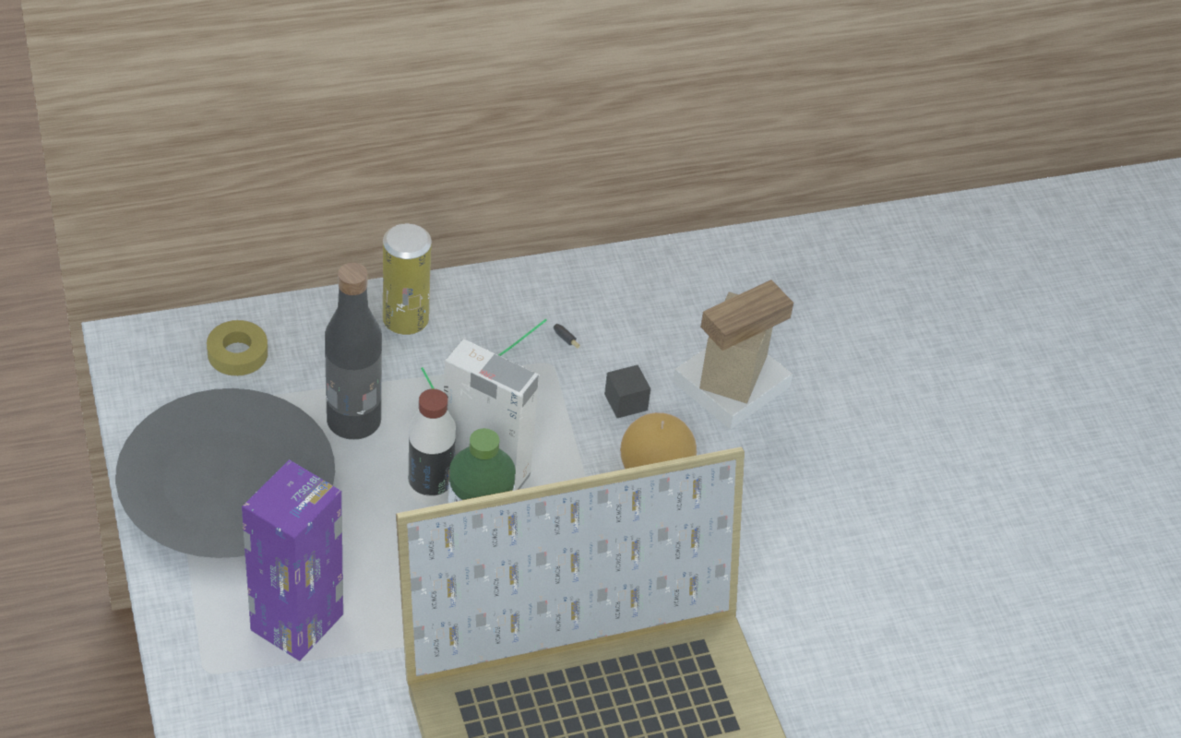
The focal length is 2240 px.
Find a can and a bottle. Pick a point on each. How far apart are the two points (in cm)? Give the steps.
Can: pixel (406, 279), depth ≈ 247.2 cm
Bottle: pixel (353, 360), depth ≈ 234.2 cm
Difference in the image plane ≈ 10.0 cm
Depth difference = 247.2 - 234.2 = 13.0 cm
Distance = sqrt(difference in the image plane^2 + depth difference^2) = sqrt(10.0^2 + 13.0^2) = 16.4 cm
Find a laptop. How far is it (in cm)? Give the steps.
Position in the image: (584, 609)
Opposite edges: (404, 644), (737, 596)
Size in pixels = sqrt((737 - 404)^2 + (644 - 596)^2) = 336 px
True size ≈ 34.8 cm
Depth = focal length * true size / size in pixels = 2240 * 34.8 / 336 = 232.0 cm
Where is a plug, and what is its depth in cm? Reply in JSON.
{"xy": [566, 335], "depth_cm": 255.0}
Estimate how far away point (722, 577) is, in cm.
227.3
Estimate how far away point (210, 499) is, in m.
2.367
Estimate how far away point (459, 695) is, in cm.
221.9
